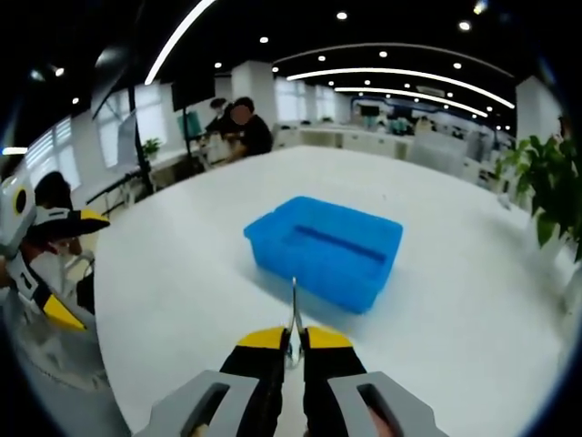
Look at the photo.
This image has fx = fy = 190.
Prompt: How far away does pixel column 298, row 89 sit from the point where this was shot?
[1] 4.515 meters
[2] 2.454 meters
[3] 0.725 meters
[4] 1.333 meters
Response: 1

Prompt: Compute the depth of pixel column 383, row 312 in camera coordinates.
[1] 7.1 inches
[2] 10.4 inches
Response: 1

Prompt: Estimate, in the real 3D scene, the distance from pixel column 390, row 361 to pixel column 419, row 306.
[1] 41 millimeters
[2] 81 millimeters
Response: 2

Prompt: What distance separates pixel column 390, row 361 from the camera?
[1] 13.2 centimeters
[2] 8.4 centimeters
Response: 1

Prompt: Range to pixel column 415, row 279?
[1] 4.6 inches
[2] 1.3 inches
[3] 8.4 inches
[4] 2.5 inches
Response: 3

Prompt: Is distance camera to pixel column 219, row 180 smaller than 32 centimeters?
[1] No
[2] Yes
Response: 1

